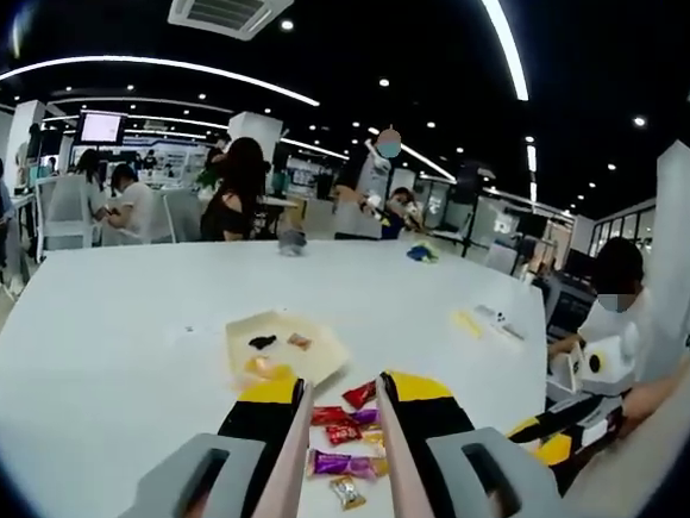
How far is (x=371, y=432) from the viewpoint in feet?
0.914

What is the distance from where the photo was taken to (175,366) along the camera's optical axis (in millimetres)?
301

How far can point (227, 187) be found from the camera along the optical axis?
105.3 centimetres

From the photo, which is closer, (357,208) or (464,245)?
(357,208)

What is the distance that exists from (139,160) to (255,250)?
5401mm

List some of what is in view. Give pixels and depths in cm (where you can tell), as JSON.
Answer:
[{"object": "white table", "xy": [106, 324]}, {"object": "shallow cream tray", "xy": [290, 349], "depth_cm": 42.5}]

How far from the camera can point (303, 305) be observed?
615mm

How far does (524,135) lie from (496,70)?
166.3 cm

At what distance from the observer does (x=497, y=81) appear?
2.082 meters

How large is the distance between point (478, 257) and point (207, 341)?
17.835ft

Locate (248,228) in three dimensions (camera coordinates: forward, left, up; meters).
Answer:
(1.084, 0.440, 0.141)

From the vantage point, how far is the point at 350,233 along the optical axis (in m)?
1.674

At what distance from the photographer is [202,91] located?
3656mm

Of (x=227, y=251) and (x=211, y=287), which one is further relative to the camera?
(x=227, y=251)

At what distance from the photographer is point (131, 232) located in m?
1.341

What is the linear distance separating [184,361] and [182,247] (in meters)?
0.636

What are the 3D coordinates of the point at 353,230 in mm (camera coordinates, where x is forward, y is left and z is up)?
(1668, -59, 189)

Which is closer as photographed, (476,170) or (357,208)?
(357,208)
